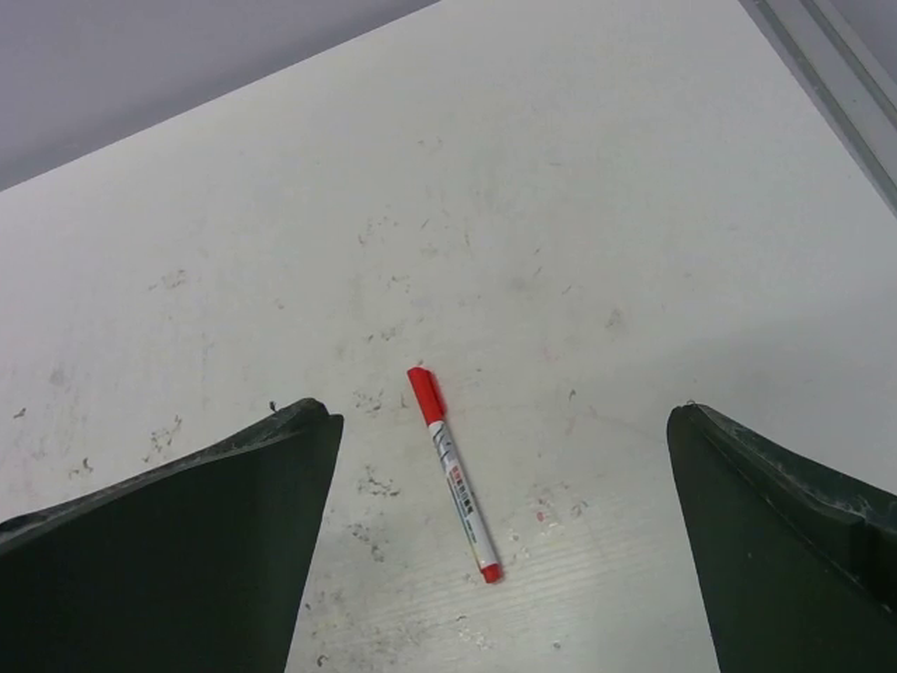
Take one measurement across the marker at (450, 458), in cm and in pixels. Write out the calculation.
Physical size: about 13.9 cm
Endpoints: (418, 368), (495, 581)
Size in the image = sqrt((495 - 418)^2 + (581 - 368)^2) = 226 px
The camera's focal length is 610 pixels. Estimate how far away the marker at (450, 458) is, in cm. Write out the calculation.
Depth = focal length * physical size / size in the image = 610 * 13.9 / 226 = 37.5 cm
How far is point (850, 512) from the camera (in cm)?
7.7
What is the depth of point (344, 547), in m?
0.368
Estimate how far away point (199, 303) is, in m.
0.486
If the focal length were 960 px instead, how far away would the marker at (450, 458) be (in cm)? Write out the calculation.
Depth = focal length * physical size / size in the image = 960 * 13.9 / 226 = 59.0 cm
